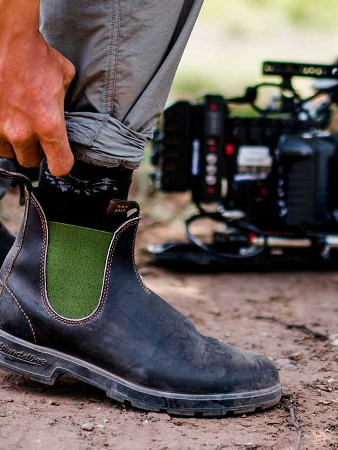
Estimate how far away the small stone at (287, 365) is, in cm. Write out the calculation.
Endpoints: (274, 363), (298, 366)
Physical span ≈ 2.5 cm
Span in the image = √((298 - 274)² + (366 - 363)²) = 24 px
Focal length ≈ 1880 px
Distance from the camera = focal length × physical span / span in the image = 1880 × 2.5 / 24 = 195.8 cm
